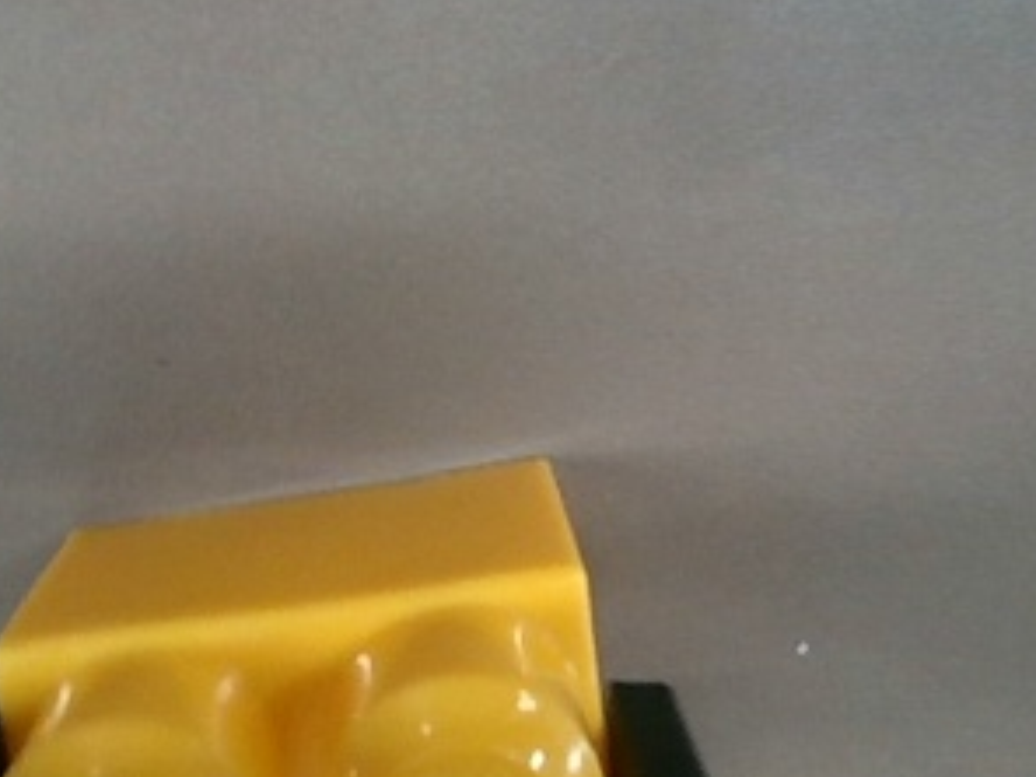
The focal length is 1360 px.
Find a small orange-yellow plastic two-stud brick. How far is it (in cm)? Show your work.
Pixel: (313, 687)
Edge pixels: (8, 771), (597, 688)
Size in pixels = √((597 − 8)² + (771 − 688)²) = 595 px
True size ≈ 5.8 cm
Depth = focal length × true size ÷ size in pixels = 1360 × 5.8 ÷ 595 = 13.3 cm
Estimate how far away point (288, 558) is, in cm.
15.2
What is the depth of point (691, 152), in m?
0.167
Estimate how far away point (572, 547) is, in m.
0.143
